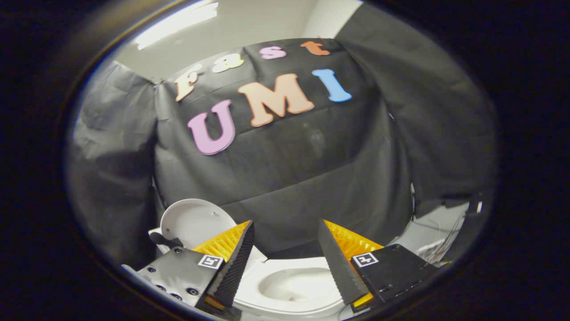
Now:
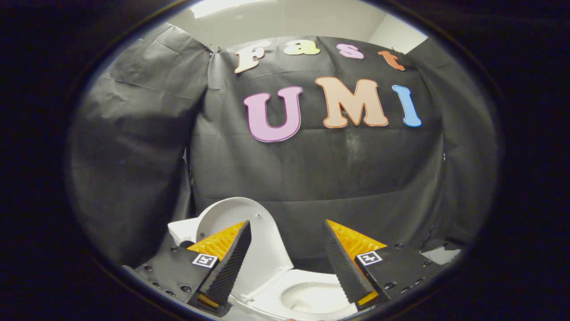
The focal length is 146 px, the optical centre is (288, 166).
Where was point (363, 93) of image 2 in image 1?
[282, 88]
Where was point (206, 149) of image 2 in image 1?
[169, 173]
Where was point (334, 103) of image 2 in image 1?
[257, 104]
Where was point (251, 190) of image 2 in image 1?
[212, 198]
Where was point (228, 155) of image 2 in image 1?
[187, 173]
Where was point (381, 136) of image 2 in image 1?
[310, 119]
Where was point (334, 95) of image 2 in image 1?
[256, 97]
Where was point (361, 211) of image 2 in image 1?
[316, 191]
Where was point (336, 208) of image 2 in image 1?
[290, 195]
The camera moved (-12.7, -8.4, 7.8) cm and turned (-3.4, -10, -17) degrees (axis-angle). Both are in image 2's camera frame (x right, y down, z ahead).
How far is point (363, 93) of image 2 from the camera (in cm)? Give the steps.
Match in image 1: (282, 88)
Lens distortion: too large to triangulate
Depth by eye ≈ 55.2 cm
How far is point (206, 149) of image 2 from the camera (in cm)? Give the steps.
Match in image 1: (169, 173)
Lens distortion: too large to triangulate
Depth by eye ≈ 68.9 cm
